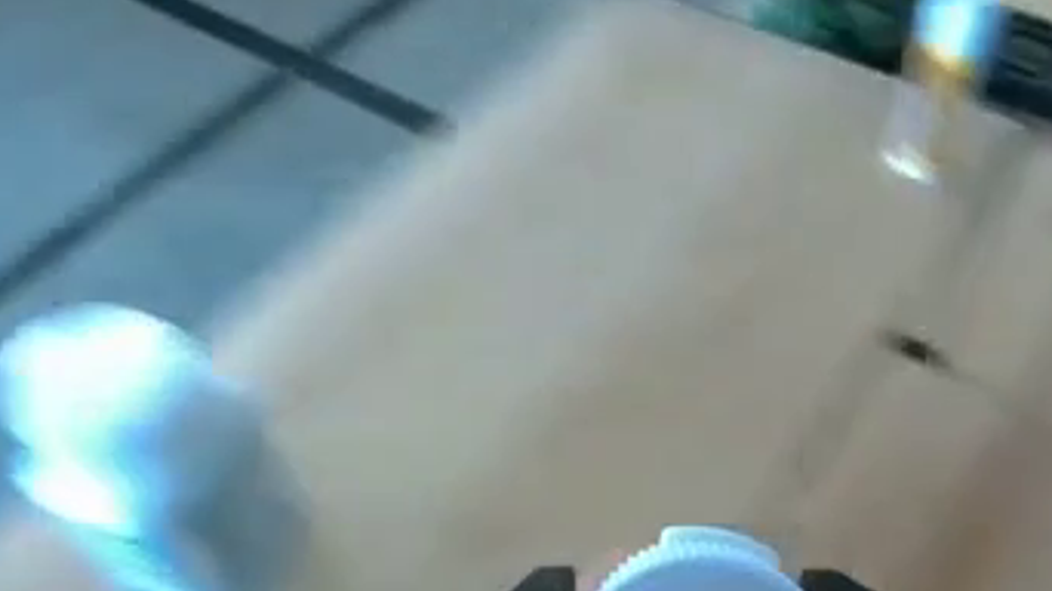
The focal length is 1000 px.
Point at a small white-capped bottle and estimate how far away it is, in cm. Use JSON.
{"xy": [146, 463], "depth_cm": 22.8}
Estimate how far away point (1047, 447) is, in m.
0.489
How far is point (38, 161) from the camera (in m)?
1.911
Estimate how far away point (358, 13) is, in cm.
220.4
